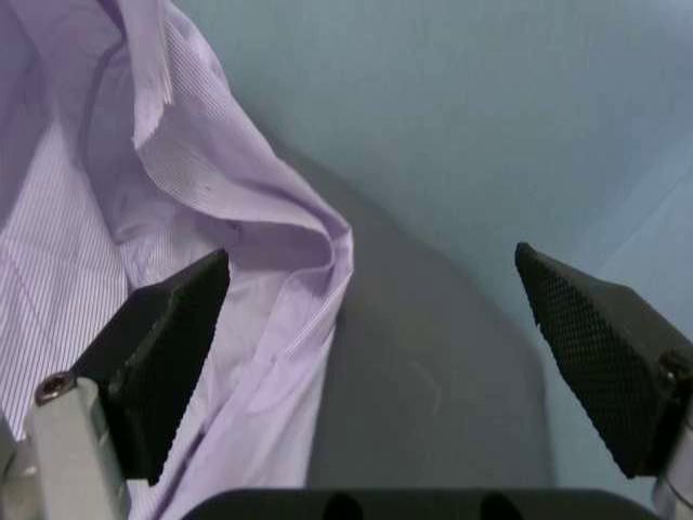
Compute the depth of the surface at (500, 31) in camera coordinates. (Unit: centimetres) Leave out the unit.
43.3

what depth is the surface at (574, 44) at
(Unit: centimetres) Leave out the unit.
41.1

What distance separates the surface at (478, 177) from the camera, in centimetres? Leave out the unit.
51.5

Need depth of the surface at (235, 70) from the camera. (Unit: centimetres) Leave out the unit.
59.6

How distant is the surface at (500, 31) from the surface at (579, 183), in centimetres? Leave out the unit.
18.4

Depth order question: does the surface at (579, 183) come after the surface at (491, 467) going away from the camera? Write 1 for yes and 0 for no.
1

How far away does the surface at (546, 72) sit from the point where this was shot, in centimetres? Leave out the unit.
43.2

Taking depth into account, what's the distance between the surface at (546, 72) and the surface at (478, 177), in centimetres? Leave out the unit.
12.9

